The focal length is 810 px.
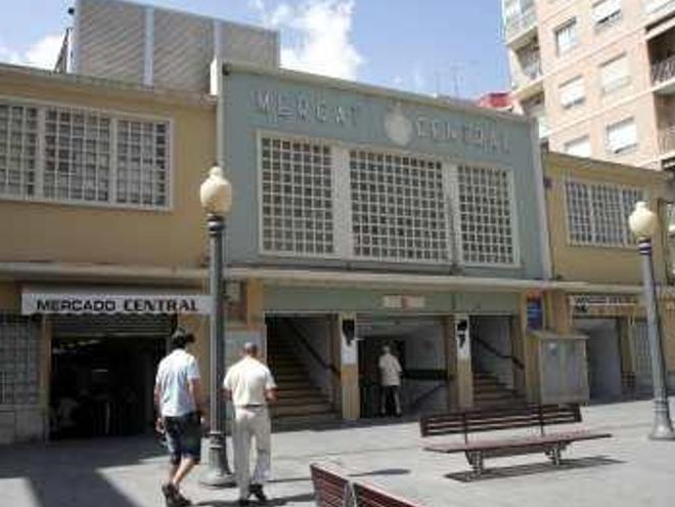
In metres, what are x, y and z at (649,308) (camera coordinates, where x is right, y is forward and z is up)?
(5.11, 13.50, -0.91)

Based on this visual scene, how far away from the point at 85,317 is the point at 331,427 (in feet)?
16.7

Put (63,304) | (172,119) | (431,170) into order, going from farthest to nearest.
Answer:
(431,170)
(172,119)
(63,304)

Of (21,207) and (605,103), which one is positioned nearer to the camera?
(21,207)

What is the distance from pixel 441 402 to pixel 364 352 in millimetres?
2765

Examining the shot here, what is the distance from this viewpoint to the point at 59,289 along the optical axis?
44.1ft

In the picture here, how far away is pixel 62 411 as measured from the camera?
15.7 meters

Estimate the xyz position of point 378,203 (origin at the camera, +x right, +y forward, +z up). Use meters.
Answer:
(0.92, 17.98, 1.11)

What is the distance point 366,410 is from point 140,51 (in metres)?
10.3

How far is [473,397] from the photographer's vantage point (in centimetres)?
1903

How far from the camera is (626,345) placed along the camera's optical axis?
2258 centimetres

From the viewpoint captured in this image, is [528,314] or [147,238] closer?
[147,238]

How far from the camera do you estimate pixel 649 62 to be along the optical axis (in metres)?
34.6

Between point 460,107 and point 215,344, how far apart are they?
475 inches

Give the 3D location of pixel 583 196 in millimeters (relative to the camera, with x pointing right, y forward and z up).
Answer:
(6617, 22098, 1544)

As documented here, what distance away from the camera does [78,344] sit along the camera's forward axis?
16649mm

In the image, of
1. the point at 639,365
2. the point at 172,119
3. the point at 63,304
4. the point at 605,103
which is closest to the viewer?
the point at 63,304

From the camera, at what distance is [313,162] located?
56.5 ft

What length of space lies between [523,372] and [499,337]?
114cm

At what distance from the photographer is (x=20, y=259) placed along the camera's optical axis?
13543mm

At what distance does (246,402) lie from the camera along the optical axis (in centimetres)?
854

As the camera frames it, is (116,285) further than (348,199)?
No

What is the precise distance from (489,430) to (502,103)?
40.4m
